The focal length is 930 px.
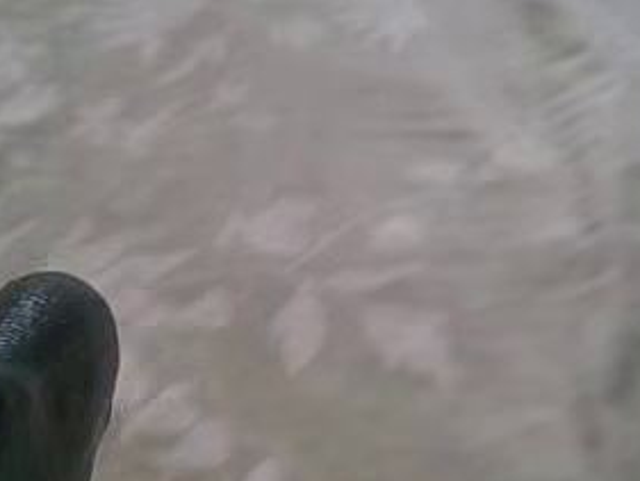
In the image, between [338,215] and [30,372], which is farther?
[338,215]

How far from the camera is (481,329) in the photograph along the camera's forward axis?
0.340m

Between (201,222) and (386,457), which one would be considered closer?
(386,457)

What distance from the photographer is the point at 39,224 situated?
39.4 cm

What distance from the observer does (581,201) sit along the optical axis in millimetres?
376

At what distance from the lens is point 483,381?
325mm

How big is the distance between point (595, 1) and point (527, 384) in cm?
23.8

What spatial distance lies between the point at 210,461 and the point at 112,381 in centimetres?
21.1

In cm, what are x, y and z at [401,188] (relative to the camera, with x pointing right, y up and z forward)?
(3.5, 2.2, 39.3)

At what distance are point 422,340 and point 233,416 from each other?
75 millimetres

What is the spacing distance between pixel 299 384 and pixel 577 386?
0.099 metres

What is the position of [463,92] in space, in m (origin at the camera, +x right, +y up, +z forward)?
(0.067, 0.069, 0.432)

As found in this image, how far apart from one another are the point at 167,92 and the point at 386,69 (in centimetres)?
10.6

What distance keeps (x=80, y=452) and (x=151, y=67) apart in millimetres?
388

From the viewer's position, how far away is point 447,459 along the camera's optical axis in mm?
306

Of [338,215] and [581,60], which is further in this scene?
[581,60]

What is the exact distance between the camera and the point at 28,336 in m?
0.087

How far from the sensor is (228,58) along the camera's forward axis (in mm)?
463

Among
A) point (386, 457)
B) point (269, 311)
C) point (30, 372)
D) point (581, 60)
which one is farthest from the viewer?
point (581, 60)

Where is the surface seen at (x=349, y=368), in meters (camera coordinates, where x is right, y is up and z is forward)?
(0.011, -0.047, 0.333)

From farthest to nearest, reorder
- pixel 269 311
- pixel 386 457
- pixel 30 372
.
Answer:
1. pixel 269 311
2. pixel 386 457
3. pixel 30 372

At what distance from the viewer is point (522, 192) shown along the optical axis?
385mm

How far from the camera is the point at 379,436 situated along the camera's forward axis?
31.4cm
